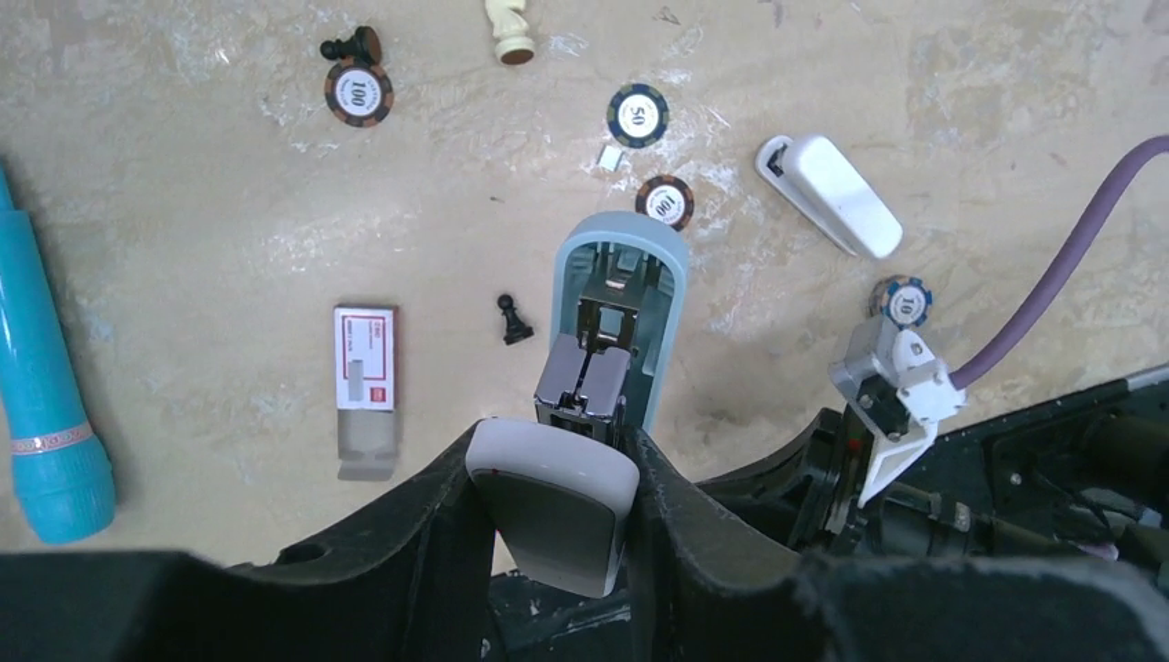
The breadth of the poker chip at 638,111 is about 1.6 inches.
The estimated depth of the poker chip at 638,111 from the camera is 15.0 inches.
